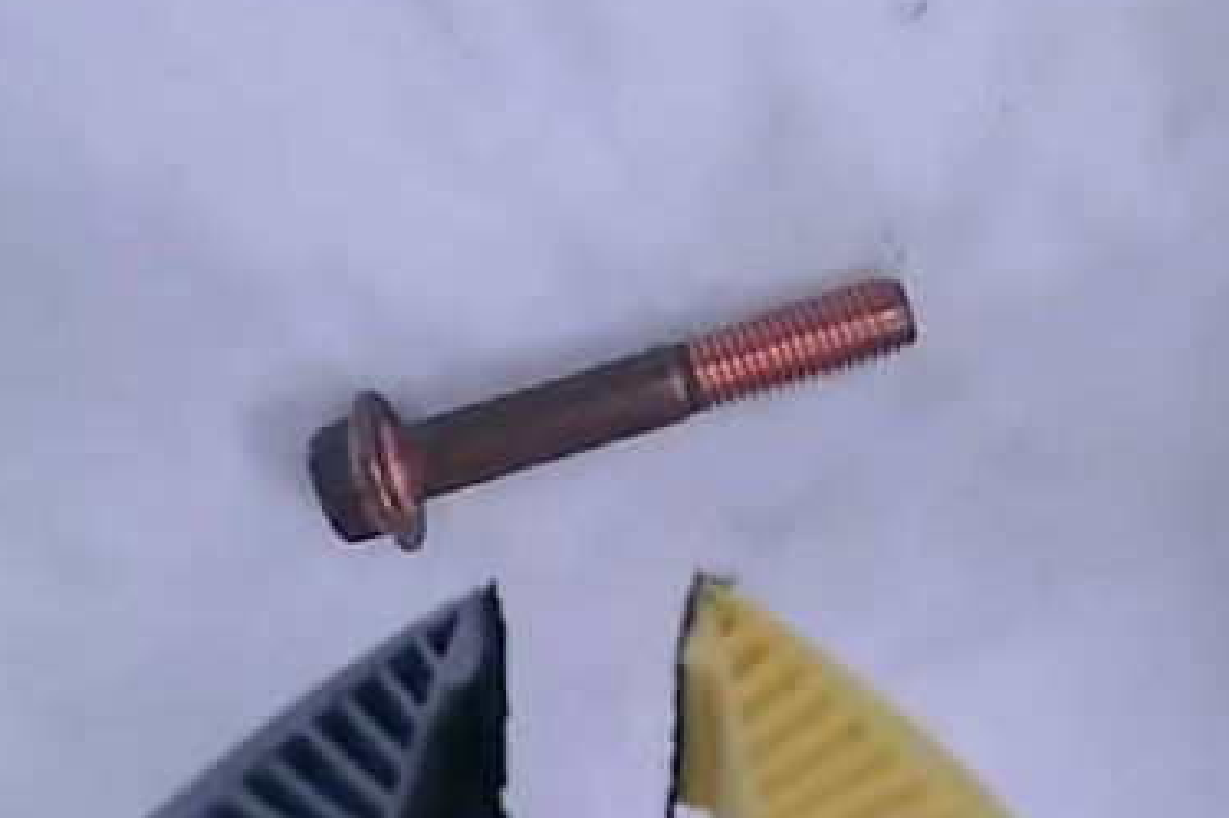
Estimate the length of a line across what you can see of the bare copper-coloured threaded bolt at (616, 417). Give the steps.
Physical span: about 7.4 cm
Opposite edges: (316, 486), (883, 356)
Span in the image = sqrt((883 - 316)^2 + (486 - 356)^2) = 582 px
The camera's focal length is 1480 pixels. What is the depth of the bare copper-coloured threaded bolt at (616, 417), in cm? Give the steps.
Distance = focal length * physical span / span in the image = 1480 * 7.4 / 582 = 18.8 cm
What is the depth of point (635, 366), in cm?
18.4
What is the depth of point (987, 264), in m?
0.19
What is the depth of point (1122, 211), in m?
0.18
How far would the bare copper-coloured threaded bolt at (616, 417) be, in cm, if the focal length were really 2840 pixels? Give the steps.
Distance = focal length * physical span / span in the image = 2840 * 7.4 / 582 = 36.1 cm
